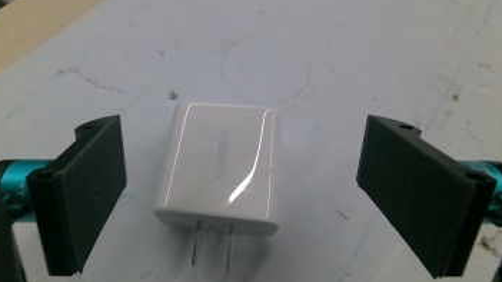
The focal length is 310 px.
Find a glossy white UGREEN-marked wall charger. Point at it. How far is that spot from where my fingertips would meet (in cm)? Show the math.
Where the fingertips would meet: at (241, 150), depth ≈ 11.4 cm
Glossy white UGREEN-marked wall charger: at (218, 195), depth ≈ 11.6 cm
Forward = object depth − fingertip depth = 11.6 − 11.4 = 0.2 cm
Right of the fingertips ≈ -0.8 cm
Down from the fingertips ≈ 1.7 cm
Distance = √(forward² + right² + down²) = √(0.2² + (-0.8)² + 1.7²) = 1.9 cm
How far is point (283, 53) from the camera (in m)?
0.182
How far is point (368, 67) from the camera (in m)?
0.175
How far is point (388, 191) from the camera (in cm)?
9.0
